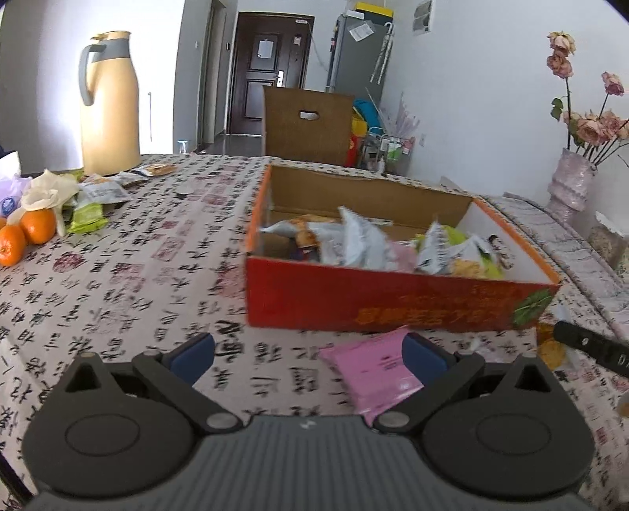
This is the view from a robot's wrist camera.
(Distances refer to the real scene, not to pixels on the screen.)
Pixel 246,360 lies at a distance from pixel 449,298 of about 17.0cm.
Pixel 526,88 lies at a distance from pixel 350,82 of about 218.0cm.
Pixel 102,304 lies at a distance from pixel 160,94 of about 270.2cm.
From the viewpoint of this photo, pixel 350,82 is 258.7cm away.
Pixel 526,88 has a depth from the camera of 78.5cm.
